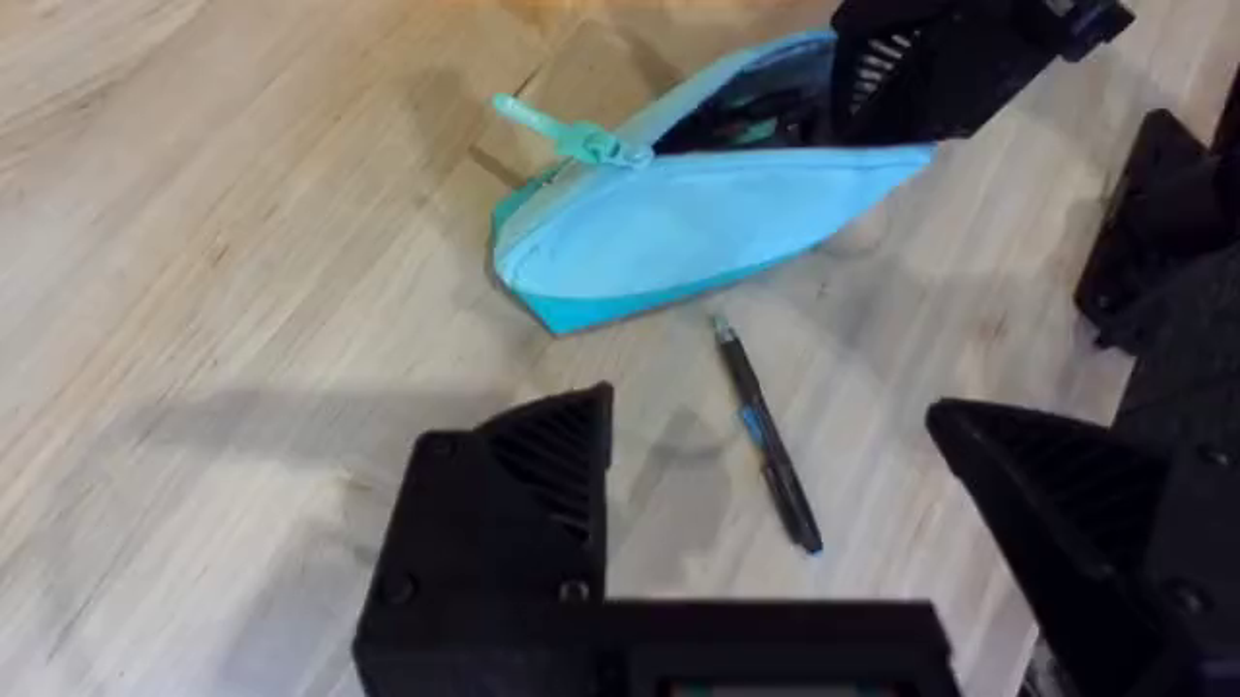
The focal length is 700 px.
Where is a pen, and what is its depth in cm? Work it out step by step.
Position in the image: (770, 440)
Edges: (714, 318), (812, 552)
Size in pixels = √((812 - 714)² + (552 - 318)²) = 254 px
Actual size ≈ 14.0 cm
Distance from the camera = focal length × actual size / size in pixels = 700 × 14.0 / 254 = 38.6 cm
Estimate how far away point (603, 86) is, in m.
0.41
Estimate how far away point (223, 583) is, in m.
0.30
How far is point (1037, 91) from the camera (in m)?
0.53
